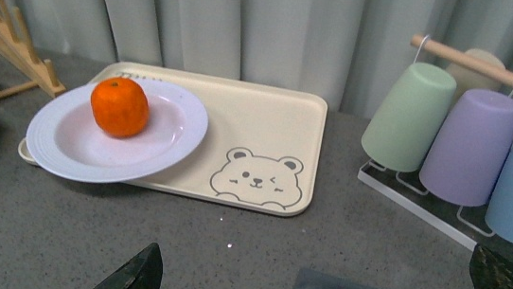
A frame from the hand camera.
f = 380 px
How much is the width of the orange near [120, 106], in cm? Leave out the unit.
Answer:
7
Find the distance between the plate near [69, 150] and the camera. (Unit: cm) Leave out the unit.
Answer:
47
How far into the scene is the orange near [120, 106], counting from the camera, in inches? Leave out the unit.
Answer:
19
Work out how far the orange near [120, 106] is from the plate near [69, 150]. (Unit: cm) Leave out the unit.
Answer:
8
